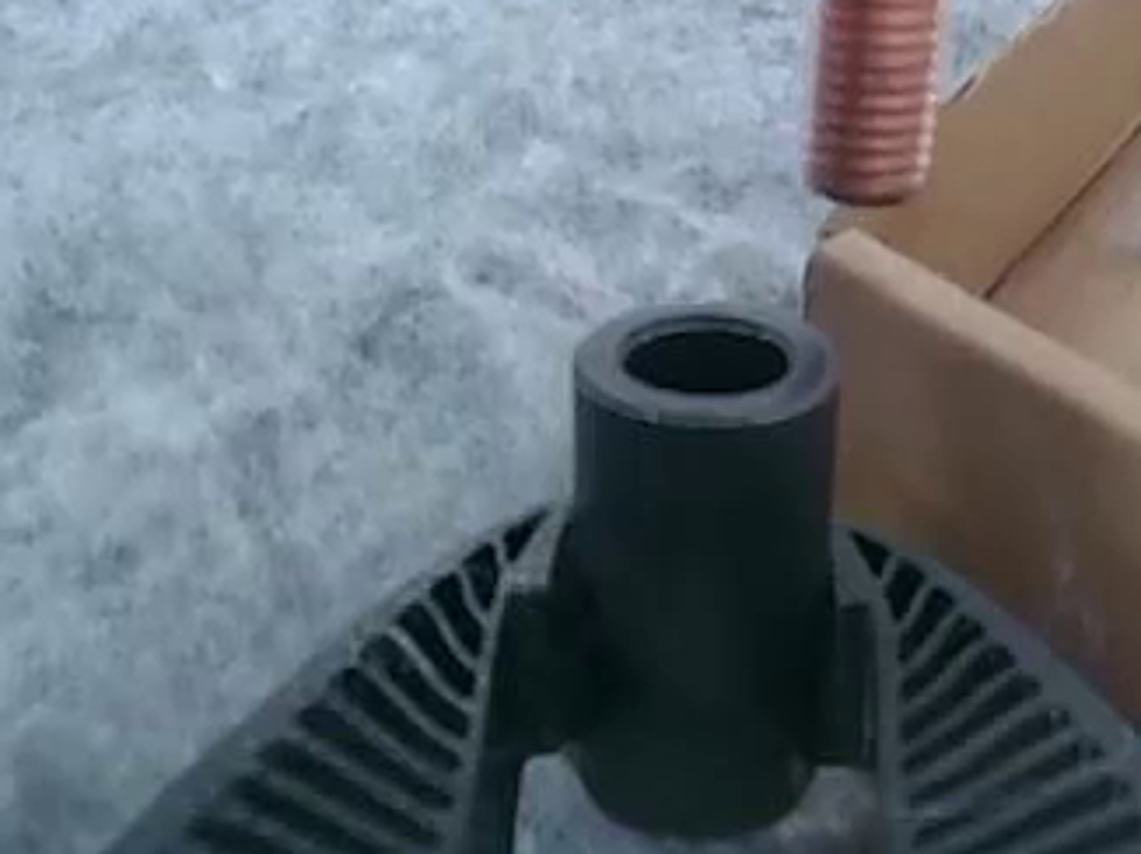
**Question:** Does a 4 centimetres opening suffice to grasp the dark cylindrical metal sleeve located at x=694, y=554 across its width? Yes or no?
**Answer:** Yes.

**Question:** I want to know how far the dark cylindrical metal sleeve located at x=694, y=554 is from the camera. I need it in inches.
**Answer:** From the viewpoint of this photo, the dark cylindrical metal sleeve located at x=694, y=554 is 4.3 inches away.

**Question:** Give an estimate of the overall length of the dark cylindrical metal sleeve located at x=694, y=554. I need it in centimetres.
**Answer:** The overall length of the dark cylindrical metal sleeve located at x=694, y=554 works out to 3.9 centimetres.

